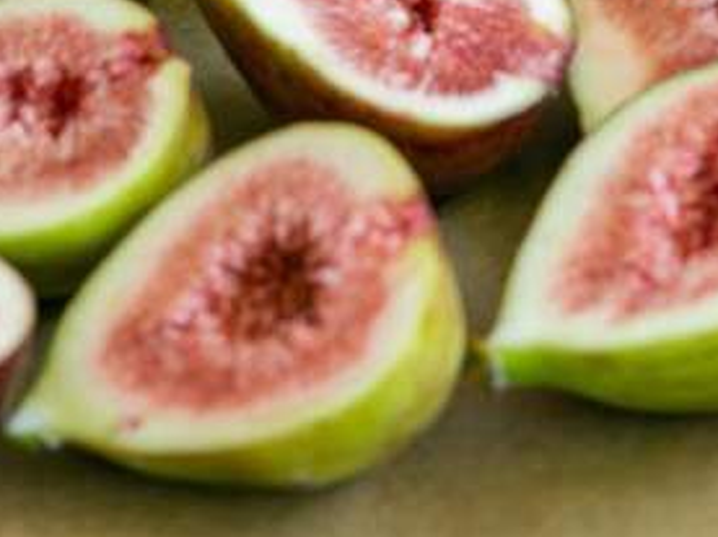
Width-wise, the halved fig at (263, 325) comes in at 4.4 centimeters.
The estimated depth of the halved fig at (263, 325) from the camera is 67.6 centimeters.
